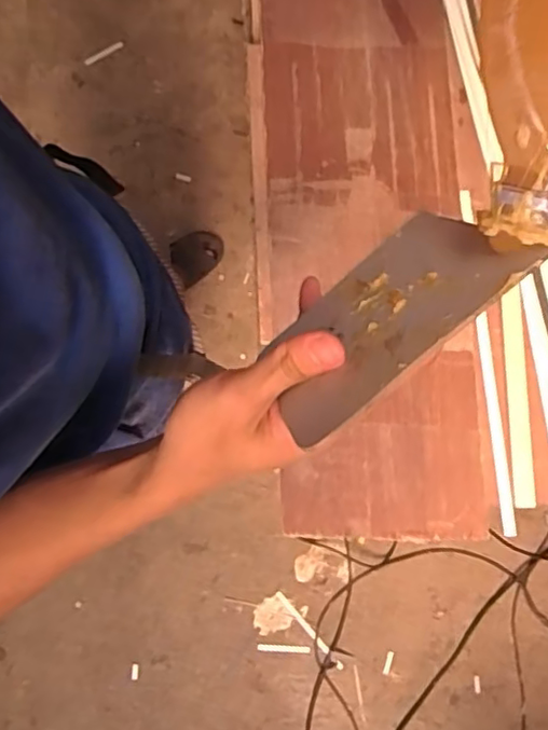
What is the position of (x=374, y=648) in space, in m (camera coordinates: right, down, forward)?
(0.226, 0.635, 1.429)

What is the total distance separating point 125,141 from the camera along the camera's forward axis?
160.2 centimetres

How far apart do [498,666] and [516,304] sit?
3.610ft

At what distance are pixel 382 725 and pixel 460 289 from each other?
140.9cm

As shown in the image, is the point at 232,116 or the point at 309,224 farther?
the point at 232,116

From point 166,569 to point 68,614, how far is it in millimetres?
241

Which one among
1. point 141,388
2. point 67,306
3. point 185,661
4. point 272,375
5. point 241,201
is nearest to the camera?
point 272,375

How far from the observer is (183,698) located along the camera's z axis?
1403mm

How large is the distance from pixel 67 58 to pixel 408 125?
124.8 centimetres

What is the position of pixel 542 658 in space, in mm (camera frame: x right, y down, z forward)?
(602, 660, 1440)

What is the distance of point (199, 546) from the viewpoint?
1.46 meters

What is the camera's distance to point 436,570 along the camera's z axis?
4.811 ft

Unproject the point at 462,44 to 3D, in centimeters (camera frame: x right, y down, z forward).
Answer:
(20.8, -35.4, 71.1)

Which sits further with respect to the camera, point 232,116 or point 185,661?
point 232,116

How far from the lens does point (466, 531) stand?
62.7cm

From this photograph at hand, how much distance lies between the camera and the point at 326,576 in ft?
4.76

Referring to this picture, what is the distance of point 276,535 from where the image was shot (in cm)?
145.1

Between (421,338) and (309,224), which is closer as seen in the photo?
(421,338)

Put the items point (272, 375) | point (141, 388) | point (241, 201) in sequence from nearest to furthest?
point (272, 375) → point (141, 388) → point (241, 201)

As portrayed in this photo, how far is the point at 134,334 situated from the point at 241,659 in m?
1.11

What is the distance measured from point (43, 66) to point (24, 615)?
4.359 feet

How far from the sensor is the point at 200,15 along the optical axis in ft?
5.52

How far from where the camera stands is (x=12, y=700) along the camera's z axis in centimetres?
143.3
